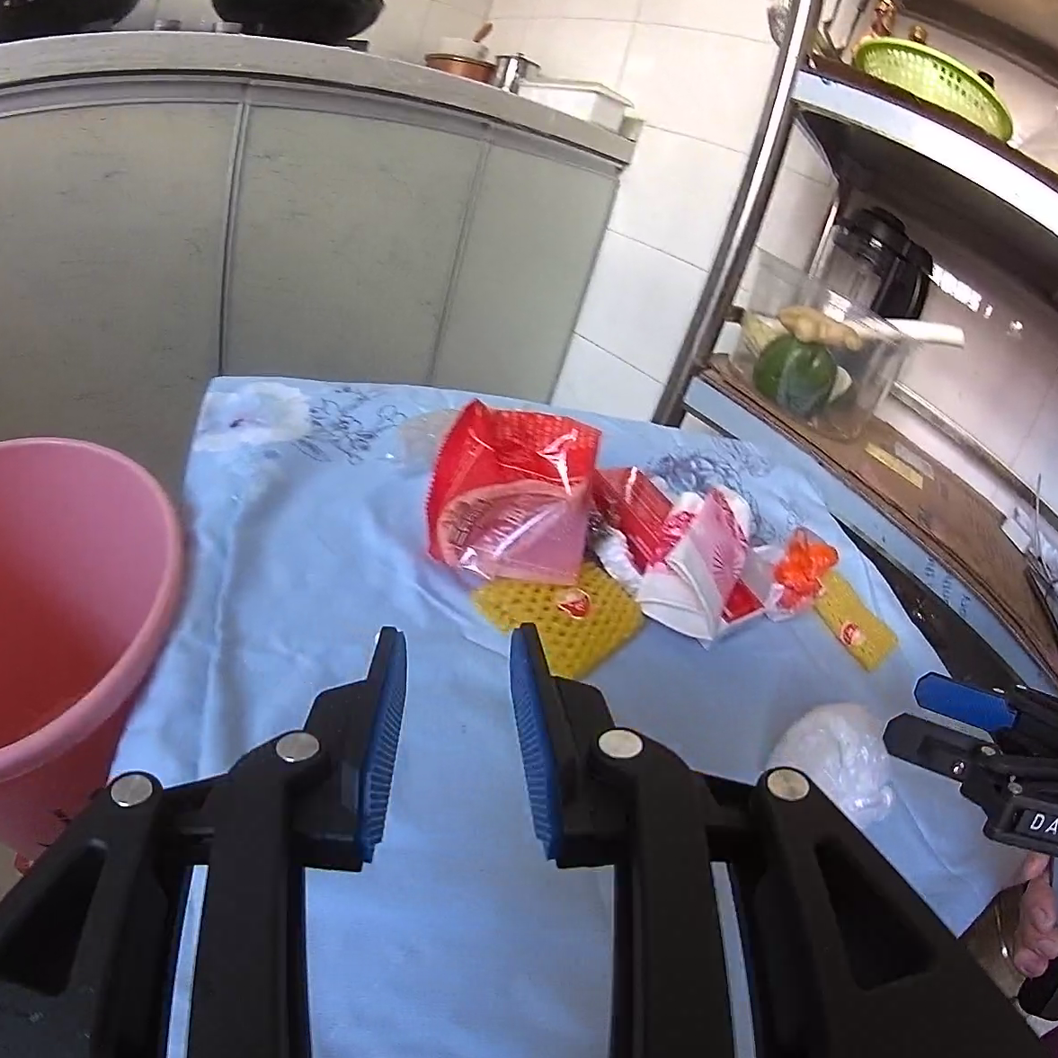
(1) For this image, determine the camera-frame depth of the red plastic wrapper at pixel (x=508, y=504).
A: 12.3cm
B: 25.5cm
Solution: B: 25.5cm
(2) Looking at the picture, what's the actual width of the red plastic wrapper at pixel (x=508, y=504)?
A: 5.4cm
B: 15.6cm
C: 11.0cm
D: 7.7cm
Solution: D: 7.7cm
